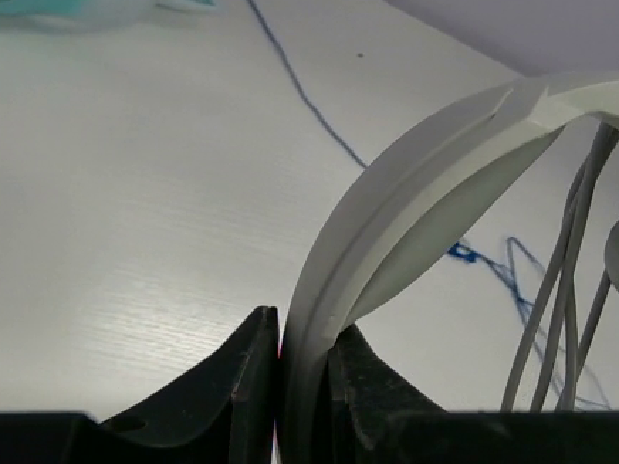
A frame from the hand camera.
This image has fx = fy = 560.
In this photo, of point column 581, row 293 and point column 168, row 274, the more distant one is point column 581, row 293.
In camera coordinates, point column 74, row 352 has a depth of 324 mm.
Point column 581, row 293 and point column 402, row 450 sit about 614 mm from each other.
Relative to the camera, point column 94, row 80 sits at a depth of 393 mm.
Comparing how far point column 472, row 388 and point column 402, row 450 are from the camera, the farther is point column 472, row 388.
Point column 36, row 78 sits 373 mm from the camera.
